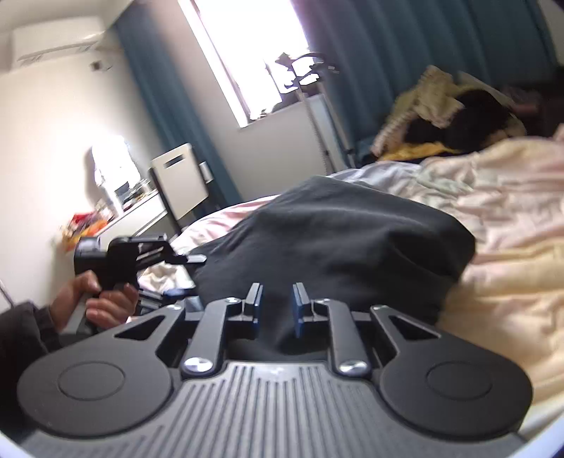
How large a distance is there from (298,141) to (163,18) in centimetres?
153.9

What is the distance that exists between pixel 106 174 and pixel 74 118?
1.595ft

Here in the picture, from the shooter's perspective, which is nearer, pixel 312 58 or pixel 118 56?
pixel 312 58

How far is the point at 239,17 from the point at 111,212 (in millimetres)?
1575

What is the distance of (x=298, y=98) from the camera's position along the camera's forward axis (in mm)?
1638

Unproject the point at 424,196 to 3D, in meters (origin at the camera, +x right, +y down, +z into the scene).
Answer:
(0.272, -0.057, 0.436)

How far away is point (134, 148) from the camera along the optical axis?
175.0 cm

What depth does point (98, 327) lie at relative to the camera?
0.224 m

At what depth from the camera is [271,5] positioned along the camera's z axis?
130.0cm

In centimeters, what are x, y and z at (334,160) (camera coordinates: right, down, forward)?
(33.1, -38.9, 148.9)

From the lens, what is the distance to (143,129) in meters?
1.844

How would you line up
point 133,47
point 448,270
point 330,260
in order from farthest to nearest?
point 133,47, point 330,260, point 448,270

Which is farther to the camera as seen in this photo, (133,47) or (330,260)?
(133,47)

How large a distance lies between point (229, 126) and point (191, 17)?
0.975 meters

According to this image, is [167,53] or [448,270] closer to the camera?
[448,270]

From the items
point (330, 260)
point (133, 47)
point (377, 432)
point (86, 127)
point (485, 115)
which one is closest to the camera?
point (377, 432)

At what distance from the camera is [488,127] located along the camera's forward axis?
2.582ft

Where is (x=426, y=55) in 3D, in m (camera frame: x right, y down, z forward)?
(0.838, -0.967, 1.077)

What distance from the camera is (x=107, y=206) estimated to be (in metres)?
1.381

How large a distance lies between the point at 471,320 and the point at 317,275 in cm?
17.2

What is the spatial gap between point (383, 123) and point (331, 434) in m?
1.636

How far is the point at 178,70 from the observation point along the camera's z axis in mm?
1714

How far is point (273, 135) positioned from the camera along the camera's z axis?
1788mm
